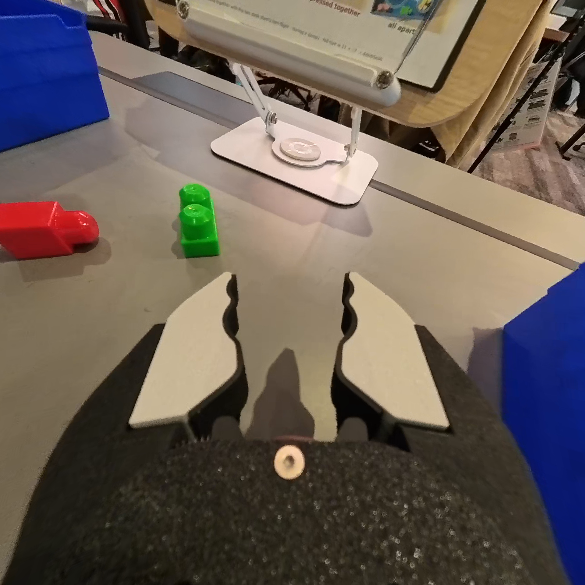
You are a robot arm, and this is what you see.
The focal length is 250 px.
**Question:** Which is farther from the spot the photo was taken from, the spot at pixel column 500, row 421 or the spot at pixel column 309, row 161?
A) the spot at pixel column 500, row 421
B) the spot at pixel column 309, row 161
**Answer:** B

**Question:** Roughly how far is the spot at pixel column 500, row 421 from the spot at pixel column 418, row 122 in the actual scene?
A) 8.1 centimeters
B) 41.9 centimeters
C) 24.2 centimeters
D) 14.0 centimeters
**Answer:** C

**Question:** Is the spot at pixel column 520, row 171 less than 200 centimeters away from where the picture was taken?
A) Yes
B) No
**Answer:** B

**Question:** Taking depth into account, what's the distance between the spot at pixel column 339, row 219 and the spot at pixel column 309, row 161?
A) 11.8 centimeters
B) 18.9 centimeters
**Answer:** A

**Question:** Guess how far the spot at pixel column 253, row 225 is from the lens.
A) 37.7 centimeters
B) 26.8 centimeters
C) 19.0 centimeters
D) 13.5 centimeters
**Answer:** B

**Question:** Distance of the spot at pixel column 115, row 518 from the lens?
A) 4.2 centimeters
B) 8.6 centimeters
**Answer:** A

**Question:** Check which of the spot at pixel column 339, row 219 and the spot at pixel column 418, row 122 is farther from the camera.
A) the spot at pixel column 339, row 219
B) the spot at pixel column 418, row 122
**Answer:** A

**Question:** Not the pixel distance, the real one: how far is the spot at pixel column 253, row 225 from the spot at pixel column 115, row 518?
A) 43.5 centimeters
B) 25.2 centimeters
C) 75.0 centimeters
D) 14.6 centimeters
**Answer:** B

